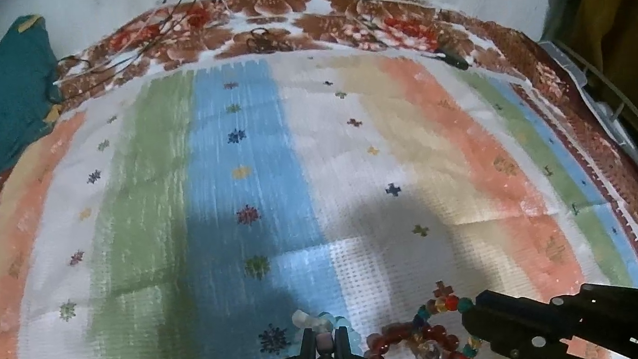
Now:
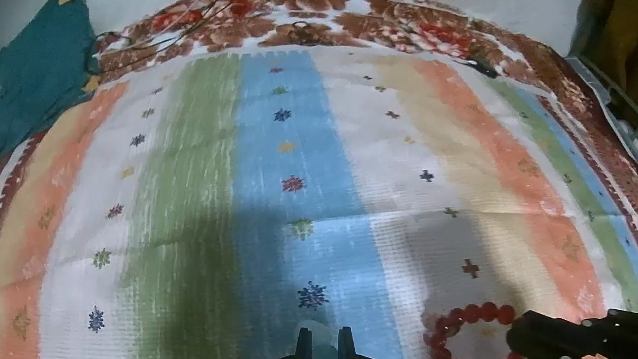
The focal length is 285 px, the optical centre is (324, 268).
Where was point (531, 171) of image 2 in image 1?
[508, 169]
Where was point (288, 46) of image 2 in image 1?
[245, 56]
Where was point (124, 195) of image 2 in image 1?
[83, 240]
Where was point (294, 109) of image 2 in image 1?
[248, 128]
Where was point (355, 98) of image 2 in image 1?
[313, 108]
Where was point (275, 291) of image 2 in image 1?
[235, 337]
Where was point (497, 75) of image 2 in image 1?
[468, 66]
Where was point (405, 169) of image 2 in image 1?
[368, 185]
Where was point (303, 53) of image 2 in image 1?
[260, 62]
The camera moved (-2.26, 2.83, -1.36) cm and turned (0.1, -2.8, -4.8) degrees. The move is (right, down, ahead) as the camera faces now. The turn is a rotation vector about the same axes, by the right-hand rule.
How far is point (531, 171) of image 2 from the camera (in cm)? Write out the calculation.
Same point in image 1: (508, 169)
Lens distortion: too large to triangulate
Depth by eye ≈ 31.8 cm
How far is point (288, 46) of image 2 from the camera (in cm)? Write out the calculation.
Same point in image 1: (245, 56)
Lens distortion: too large to triangulate
Depth by eye ≈ 41.1 cm
